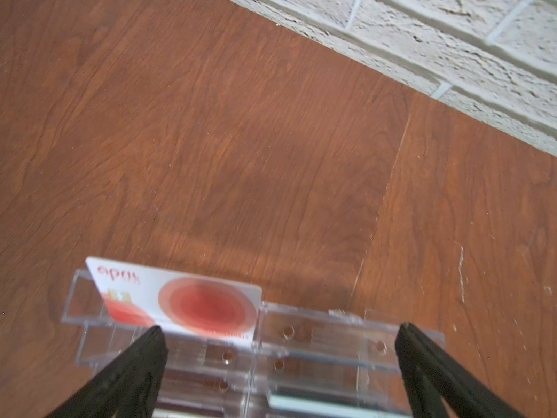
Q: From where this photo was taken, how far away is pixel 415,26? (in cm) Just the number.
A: 24.2
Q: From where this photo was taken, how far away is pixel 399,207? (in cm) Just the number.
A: 25.1
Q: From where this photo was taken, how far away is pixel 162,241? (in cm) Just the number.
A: 22.4
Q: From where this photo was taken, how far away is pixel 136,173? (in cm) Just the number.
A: 23.6
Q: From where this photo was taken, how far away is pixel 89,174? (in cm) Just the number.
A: 23.3
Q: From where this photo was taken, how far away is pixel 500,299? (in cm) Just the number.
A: 23.7
